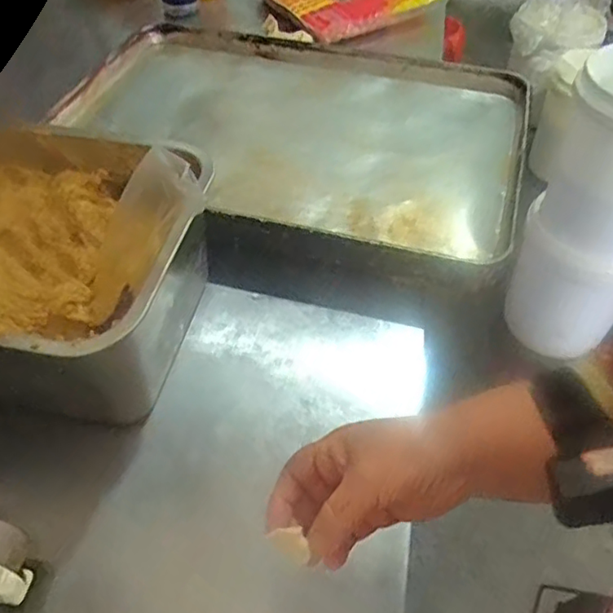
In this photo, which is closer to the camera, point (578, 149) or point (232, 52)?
point (232, 52)

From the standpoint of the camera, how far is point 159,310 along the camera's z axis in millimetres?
536

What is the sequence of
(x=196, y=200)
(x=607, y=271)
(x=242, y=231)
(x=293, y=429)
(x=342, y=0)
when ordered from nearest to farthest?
(x=196, y=200)
(x=293, y=429)
(x=242, y=231)
(x=342, y=0)
(x=607, y=271)

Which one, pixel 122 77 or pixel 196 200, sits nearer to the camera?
pixel 196 200

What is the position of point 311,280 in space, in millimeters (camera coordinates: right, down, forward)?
(6, -30, 681)

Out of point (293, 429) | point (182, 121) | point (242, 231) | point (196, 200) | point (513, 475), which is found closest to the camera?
point (513, 475)

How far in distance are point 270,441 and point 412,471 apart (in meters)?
0.222

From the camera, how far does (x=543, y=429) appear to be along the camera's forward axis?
336 mm

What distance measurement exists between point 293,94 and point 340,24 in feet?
0.704

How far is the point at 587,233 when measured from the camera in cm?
132.5

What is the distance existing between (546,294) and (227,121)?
0.954 metres

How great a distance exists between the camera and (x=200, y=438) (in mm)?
559

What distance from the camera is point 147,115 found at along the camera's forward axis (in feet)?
2.739

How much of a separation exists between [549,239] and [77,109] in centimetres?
103.5

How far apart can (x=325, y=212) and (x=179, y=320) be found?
0.696 feet

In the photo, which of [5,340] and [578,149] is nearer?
[5,340]

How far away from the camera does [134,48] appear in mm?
917

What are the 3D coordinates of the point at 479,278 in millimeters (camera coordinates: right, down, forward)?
(177, -29, 609)

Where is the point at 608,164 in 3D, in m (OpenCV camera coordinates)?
(0.589, -0.278, 1.163)

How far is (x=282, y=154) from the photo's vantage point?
0.759 metres

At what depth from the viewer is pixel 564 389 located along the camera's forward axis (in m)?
0.336

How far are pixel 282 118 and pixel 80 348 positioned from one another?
20.25 inches

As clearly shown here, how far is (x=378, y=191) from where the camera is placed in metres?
0.702
